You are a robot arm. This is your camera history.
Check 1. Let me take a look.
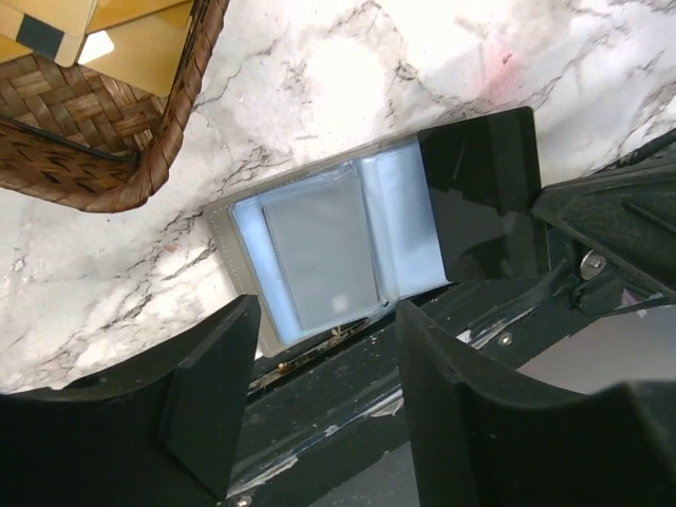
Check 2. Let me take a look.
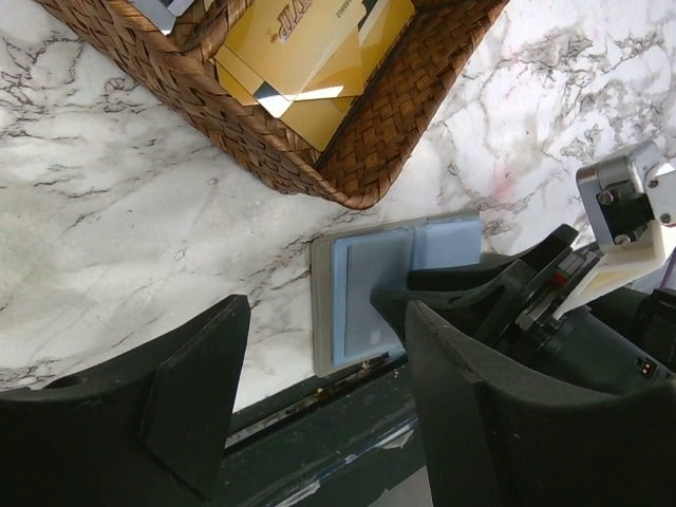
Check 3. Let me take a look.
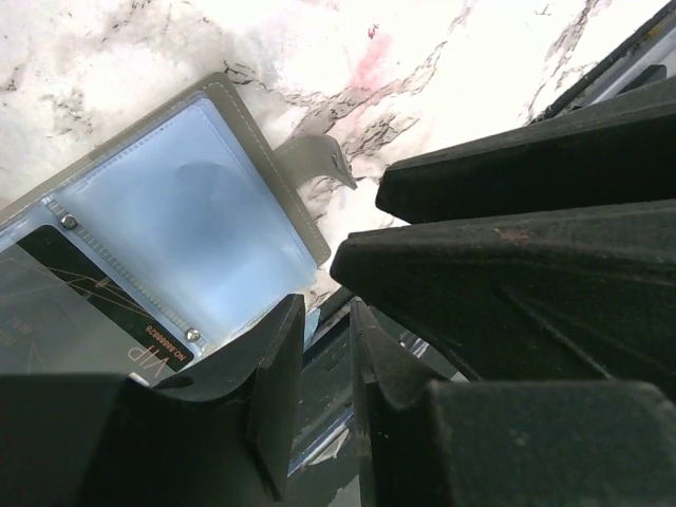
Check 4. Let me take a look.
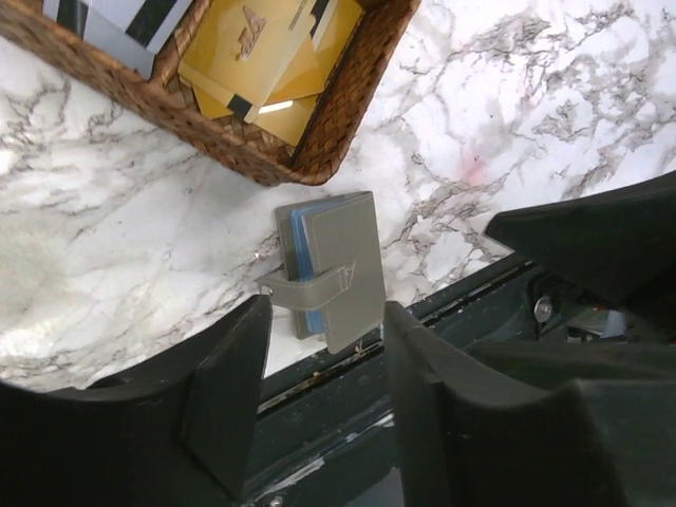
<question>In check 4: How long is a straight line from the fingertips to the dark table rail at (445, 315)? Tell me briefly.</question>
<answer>The distance separating the dark table rail at (445, 315) from the fingertips is 0.277m.</answer>
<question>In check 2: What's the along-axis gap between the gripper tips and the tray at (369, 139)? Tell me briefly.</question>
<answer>The approach depth from the fingertips to the tray at (369, 139) is about 0.114m.</answer>
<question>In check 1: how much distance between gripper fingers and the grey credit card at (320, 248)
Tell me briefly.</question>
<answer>Measured at the fingertips, my distance to the grey credit card at (320, 248) is 0.088m.</answer>
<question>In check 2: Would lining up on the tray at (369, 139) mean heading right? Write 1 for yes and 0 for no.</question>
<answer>1</answer>
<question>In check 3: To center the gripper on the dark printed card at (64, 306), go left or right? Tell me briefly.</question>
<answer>Relative to the gripper, the dark printed card at (64, 306) is on the left.</answer>
